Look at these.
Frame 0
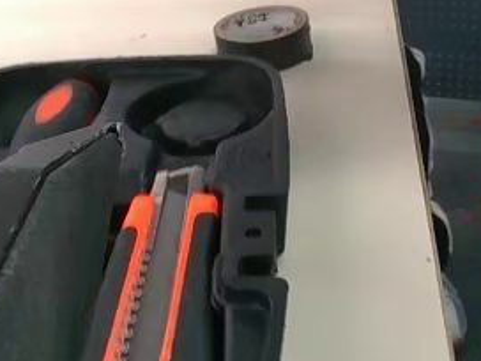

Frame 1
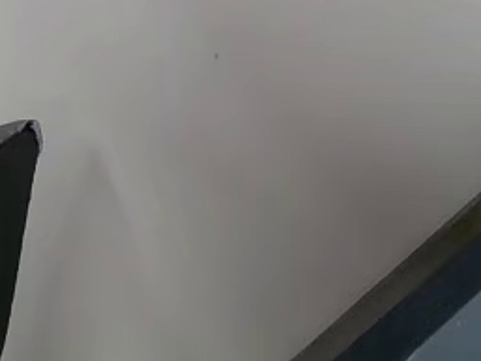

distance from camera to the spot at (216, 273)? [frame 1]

11.2 cm.

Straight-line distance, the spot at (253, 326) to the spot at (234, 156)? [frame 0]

8.0 cm.

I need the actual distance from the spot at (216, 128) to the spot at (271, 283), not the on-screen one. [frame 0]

10.4 cm.

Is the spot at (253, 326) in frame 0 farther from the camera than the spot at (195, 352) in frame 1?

Yes.

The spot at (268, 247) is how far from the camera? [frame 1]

11.2 cm.

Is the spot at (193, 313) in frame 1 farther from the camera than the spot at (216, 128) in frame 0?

No.

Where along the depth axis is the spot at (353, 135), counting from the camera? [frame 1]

11.4 cm.

